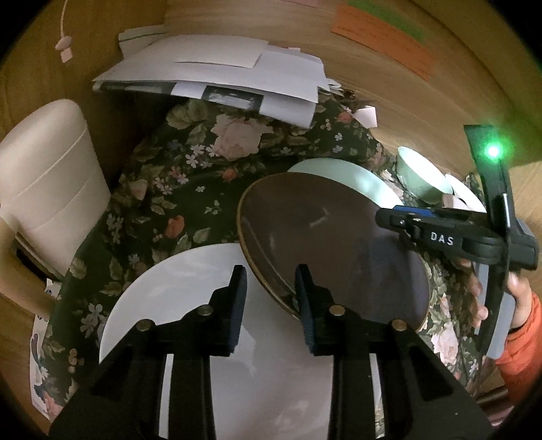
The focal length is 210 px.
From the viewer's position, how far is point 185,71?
122 mm

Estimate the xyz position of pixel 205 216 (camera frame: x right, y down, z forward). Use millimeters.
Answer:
(-63, -1, 194)

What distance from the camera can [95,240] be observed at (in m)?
0.10

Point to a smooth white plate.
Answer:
(190, 305)

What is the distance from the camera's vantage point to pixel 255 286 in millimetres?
160

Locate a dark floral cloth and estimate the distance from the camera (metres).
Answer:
(190, 190), 0.211 metres

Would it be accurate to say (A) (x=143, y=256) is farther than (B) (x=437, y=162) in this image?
No

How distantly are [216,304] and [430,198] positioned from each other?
38.5 cm

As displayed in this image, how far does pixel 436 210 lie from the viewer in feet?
0.59

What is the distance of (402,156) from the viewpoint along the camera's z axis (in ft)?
1.16

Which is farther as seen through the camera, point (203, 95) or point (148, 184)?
point (148, 184)

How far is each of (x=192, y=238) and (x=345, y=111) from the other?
0.22 metres

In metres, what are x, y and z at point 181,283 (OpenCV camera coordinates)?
(-0.065, 0.047, 0.135)

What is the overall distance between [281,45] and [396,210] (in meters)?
0.28

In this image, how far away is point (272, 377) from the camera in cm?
11.4

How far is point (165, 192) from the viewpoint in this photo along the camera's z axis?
20.3 cm

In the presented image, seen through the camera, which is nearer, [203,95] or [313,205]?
[203,95]

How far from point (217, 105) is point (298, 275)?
16.2cm

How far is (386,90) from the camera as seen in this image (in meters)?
0.28
